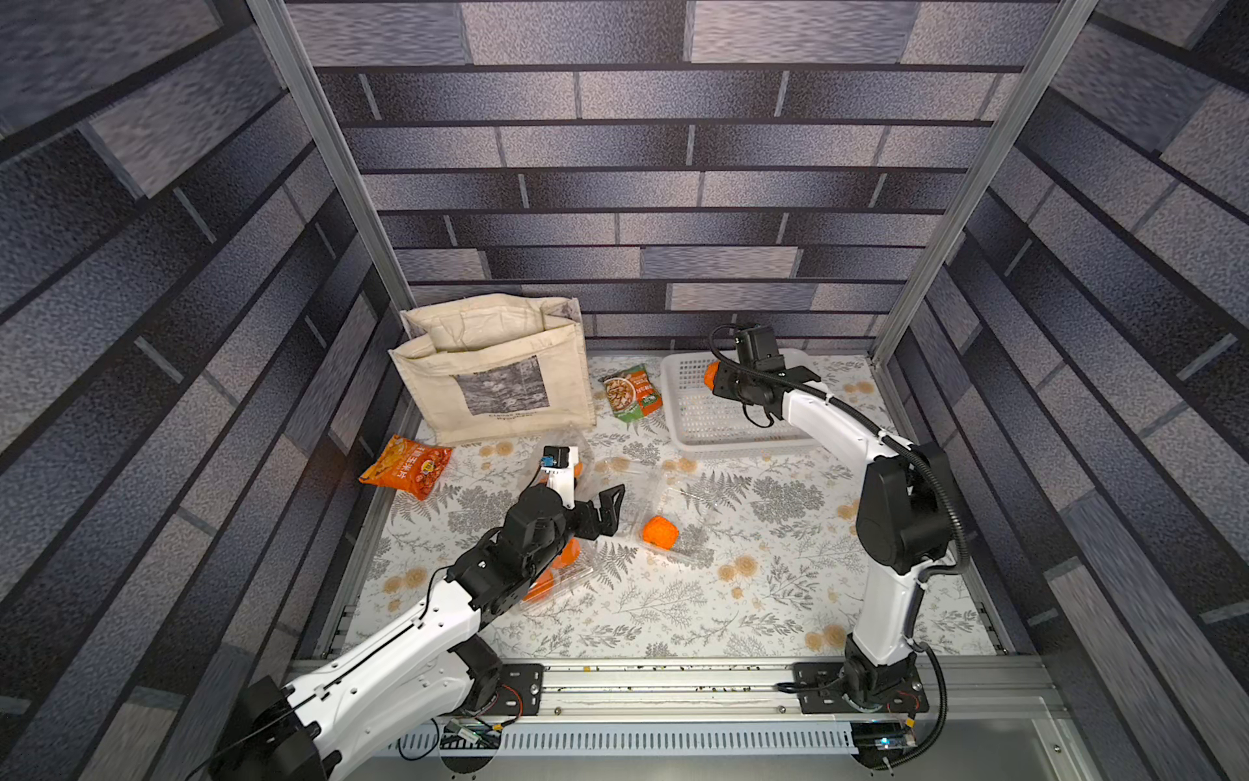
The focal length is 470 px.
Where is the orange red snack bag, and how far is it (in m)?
(417, 468), 0.973 m
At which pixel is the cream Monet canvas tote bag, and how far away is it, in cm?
(489, 366), 87.6 cm
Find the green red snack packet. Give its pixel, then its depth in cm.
(631, 396), 113.4 cm
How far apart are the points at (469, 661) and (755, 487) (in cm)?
61.8
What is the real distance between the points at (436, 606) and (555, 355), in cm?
51.2
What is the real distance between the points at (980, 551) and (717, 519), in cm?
50.7
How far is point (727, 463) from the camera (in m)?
1.03
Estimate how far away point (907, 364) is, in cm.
118.7
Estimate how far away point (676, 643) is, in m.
0.80
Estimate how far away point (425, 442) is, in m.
1.06
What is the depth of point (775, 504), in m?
0.97
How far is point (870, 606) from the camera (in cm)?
62.6
